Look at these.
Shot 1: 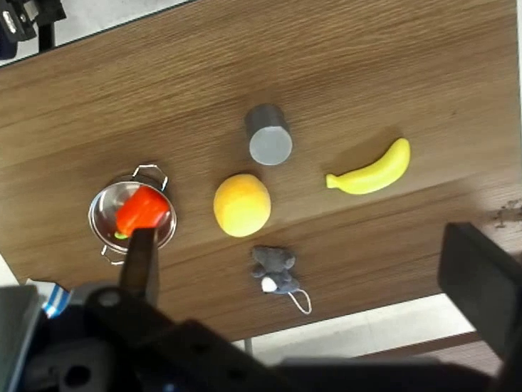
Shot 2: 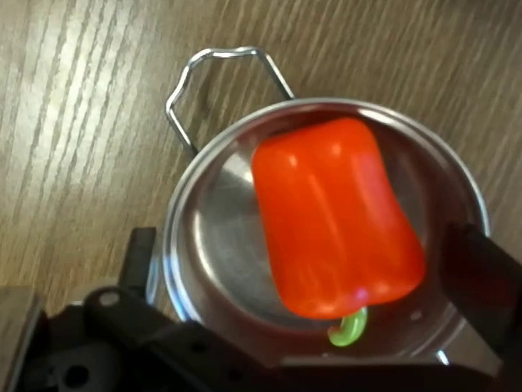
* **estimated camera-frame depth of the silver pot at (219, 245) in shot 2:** 194 millimetres
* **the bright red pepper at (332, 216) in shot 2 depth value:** 154 millimetres
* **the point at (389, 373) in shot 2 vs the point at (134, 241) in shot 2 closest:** the point at (389, 373) in shot 2
